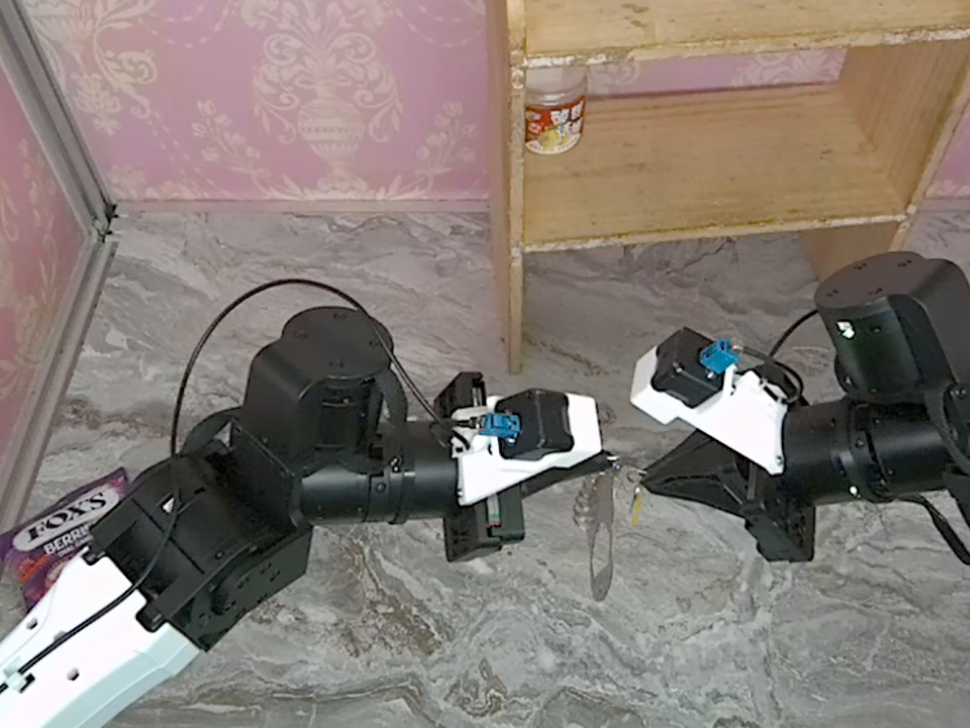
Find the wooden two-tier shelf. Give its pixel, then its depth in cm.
(837, 173), 97.1 cm
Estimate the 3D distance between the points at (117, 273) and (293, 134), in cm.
27.3
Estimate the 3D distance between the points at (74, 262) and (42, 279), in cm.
9.6
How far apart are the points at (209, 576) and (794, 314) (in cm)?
83.9
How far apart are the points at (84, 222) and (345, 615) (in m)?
0.674
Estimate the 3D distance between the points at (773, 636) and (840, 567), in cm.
10.1
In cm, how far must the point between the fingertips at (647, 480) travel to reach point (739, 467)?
8.3
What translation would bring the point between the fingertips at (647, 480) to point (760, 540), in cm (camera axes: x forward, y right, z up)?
-6.3, 5.6, -2.3
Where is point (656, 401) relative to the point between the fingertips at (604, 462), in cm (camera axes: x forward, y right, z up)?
-8.0, 2.0, 4.7
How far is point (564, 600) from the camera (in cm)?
90.4
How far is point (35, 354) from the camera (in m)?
1.137
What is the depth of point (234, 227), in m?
1.223
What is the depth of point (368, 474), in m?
0.521
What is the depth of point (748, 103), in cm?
104.3
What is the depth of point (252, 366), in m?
0.468
